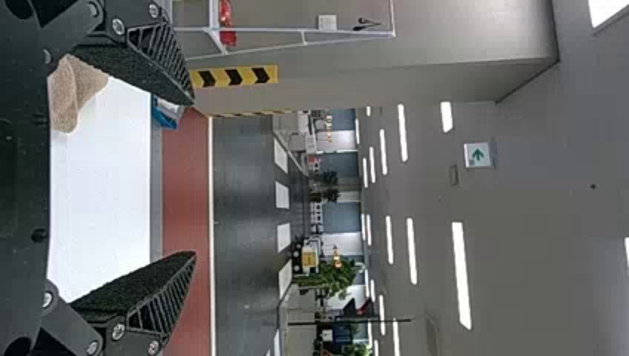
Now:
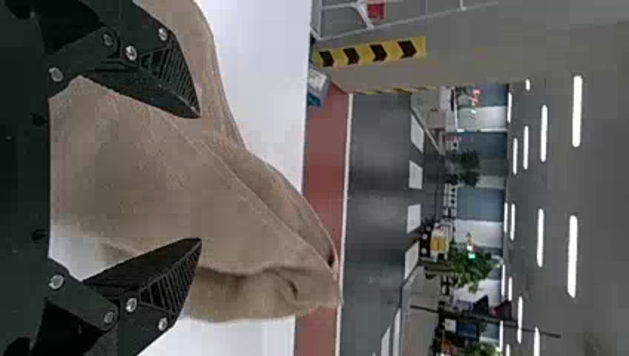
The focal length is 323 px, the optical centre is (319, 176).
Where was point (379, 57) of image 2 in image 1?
[234, 81]
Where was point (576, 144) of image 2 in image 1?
[404, 159]
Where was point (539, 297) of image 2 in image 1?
[394, 290]
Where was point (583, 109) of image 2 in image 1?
[407, 131]
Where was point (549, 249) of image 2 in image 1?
[397, 249]
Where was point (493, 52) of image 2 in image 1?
[333, 82]
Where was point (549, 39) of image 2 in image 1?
[372, 74]
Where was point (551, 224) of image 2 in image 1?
[395, 228]
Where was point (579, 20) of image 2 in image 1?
[389, 61]
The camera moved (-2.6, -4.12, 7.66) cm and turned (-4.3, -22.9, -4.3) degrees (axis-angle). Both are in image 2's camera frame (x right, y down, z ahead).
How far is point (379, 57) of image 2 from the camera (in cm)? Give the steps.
In image 1: (234, 81)
Lens distortion: small
With the camera's turn undone = (234, 81) rotated by (4.3, 22.9, 4.3) degrees = (373, 55)
Parallax in x = 373 - 379 = -6 px, too small to triangulate
Estimated depth: about 216.2 cm
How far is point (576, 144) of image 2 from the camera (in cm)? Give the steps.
In image 1: (404, 159)
Lens distortion: small
With the camera's turn undone = (404, 159) rotated by (4.3, 22.9, 4.3) degrees = (572, 141)
Parallax in x = 572 - 576 = -4 px, too small to triangulate
Estimated depth: about 523.0 cm
